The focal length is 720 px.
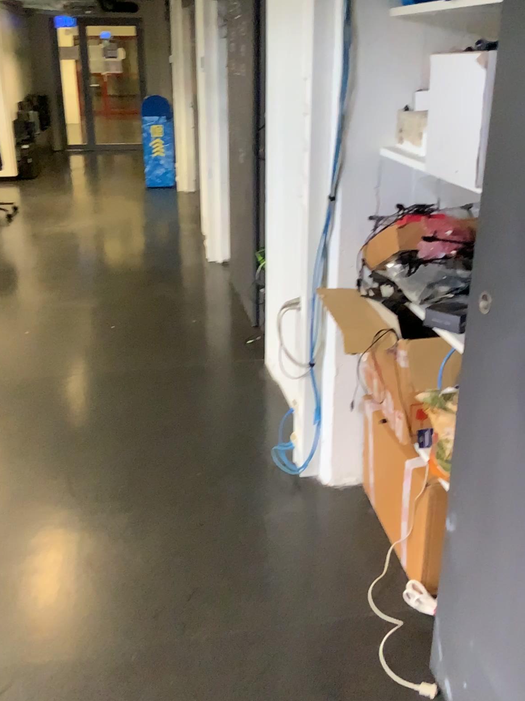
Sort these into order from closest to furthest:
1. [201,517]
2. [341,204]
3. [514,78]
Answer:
[514,78], [341,204], [201,517]

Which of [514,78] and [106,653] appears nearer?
[514,78]

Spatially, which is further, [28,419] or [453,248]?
[28,419]

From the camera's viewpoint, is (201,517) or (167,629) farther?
(201,517)

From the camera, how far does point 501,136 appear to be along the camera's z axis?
53.2 inches

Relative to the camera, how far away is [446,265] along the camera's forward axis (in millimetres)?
2080

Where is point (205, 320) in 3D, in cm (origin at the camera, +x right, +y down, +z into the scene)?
(-36, -19, 449)

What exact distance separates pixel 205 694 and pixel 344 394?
113cm

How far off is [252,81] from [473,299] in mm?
2562

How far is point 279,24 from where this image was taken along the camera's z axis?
7.54ft

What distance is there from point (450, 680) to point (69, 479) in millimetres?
1607

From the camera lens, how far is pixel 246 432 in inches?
124

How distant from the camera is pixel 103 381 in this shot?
144 inches

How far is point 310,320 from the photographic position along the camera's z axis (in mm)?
2588

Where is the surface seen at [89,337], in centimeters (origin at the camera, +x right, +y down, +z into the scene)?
(-101, -8, 421)

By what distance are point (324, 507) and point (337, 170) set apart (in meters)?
1.20

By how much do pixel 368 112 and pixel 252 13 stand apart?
169 cm

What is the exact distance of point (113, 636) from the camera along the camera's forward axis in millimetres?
2063

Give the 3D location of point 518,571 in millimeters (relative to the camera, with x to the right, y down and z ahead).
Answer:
(499, 431, 1434)

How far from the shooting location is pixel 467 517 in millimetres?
1665

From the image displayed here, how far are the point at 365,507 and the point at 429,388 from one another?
857mm

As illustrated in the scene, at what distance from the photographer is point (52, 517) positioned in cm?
258

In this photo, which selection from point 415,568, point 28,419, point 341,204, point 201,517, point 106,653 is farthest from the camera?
point 28,419
